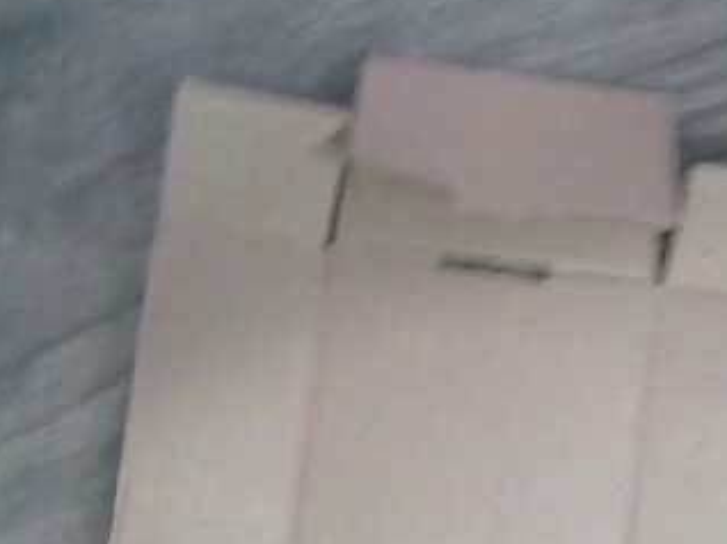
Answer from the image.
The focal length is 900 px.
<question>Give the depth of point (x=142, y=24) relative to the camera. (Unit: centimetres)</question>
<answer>27.6 centimetres</answer>
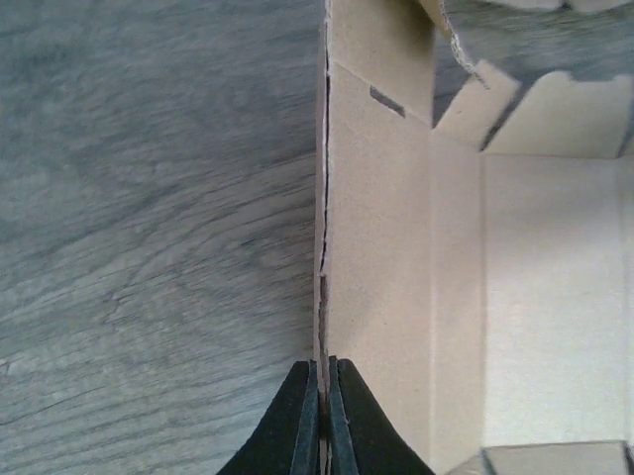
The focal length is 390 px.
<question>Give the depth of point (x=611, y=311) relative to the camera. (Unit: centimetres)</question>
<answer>22.3 centimetres</answer>
